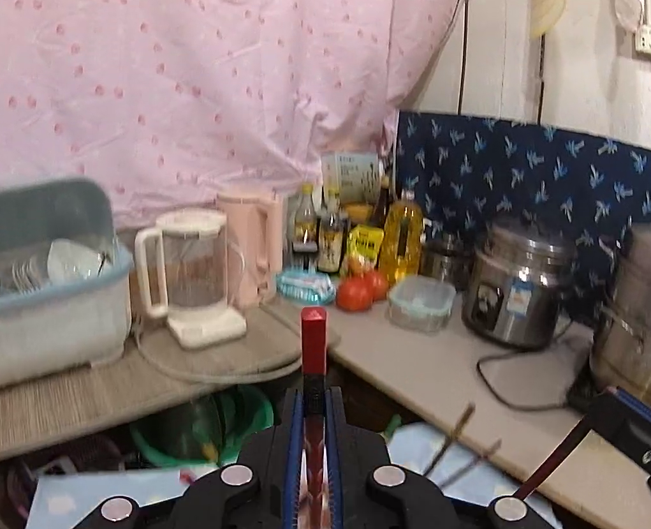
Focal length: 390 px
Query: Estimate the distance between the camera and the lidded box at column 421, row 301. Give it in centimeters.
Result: 89.4
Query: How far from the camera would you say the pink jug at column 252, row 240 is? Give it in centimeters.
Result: 82.5
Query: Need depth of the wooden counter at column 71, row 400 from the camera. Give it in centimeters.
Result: 50.7
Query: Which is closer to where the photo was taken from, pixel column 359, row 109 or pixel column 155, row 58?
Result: pixel column 155, row 58
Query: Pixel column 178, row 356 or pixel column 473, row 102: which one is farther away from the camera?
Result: pixel column 473, row 102
